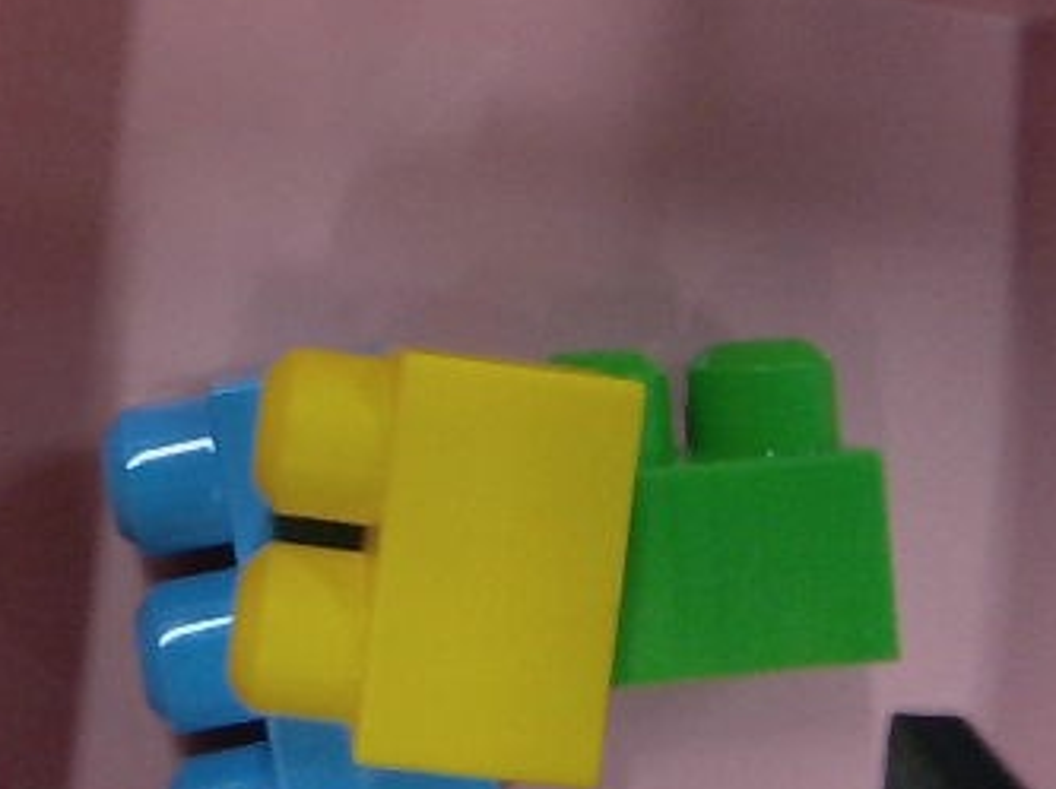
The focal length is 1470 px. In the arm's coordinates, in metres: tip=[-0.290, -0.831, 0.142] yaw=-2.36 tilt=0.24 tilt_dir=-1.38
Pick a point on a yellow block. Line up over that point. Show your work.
Yellow block: at (461, 638)
Going straight down, the gripper lands at: (354, 609)
Offset right in the image ~ 0.016 m
Offset up in the image ~ -0.003 m
Image right, in the arm's axes = (cos(yaw), sin(yaw)) = (cos(-2.36), sin(-2.36)) = (-0.710, -0.704)
Image up, in the arm's axes = (-sin(yaw), cos(yaw)) = (0.704, -0.710)
Move = offset right * image right + offset up * image up = 0.016 * (-0.710, -0.704) + (-0.003) * (0.704, -0.710) = (-0.013, -0.009) m
Goal = tip + move = (-0.290, -0.831) + (-0.013, -0.009) = (-0.303, -0.840) m
Length of the move = sqrt((-0.013)**2 + (-0.009)**2) = 0.016 m
Lined up before moving (within 0.02 m)? 0.016 < 0.02, so yes
